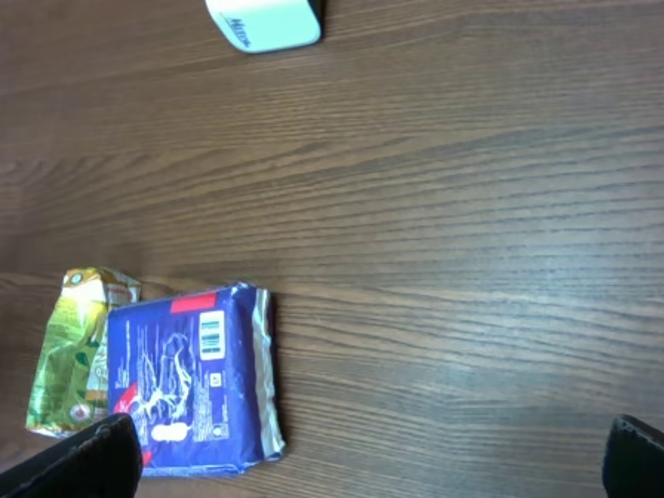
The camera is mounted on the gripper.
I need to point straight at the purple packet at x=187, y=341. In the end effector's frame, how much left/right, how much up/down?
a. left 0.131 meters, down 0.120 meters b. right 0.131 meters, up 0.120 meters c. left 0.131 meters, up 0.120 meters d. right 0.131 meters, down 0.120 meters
a. left 0.131 meters, down 0.120 meters
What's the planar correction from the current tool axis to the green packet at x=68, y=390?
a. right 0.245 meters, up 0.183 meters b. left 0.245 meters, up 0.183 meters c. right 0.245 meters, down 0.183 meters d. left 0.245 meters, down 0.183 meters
d. left 0.245 meters, down 0.183 meters
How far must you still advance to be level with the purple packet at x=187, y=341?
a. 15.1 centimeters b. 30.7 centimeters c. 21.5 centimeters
c. 21.5 centimeters
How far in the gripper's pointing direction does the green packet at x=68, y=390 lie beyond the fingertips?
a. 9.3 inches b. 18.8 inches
a. 9.3 inches
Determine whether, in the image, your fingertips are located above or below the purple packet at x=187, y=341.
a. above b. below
b. below
